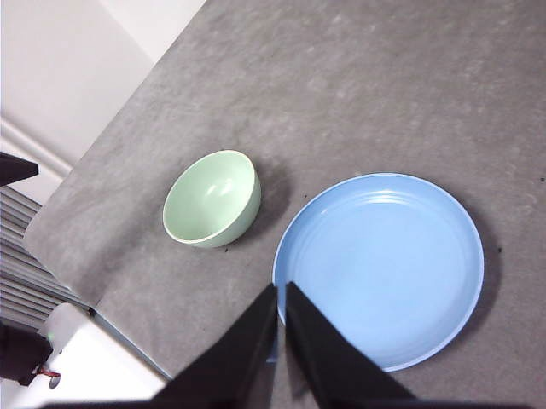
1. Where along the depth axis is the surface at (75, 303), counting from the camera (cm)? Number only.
58.8
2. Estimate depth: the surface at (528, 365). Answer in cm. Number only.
29.0
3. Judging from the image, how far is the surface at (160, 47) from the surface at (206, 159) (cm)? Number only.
93.0
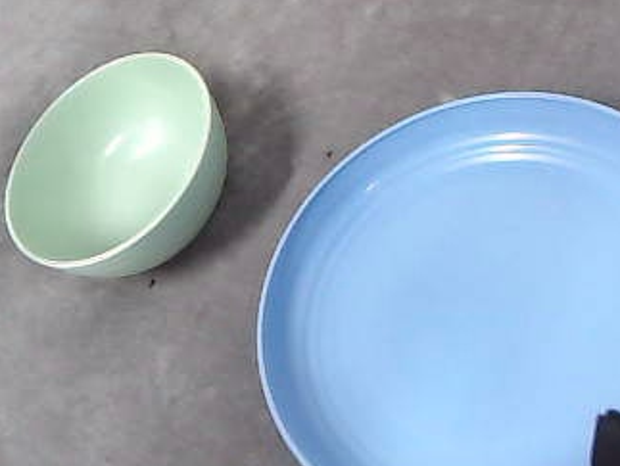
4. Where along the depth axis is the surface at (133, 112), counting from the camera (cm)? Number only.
53.2
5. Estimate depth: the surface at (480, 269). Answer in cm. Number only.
38.7
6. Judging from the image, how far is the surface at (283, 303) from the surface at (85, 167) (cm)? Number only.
20.1
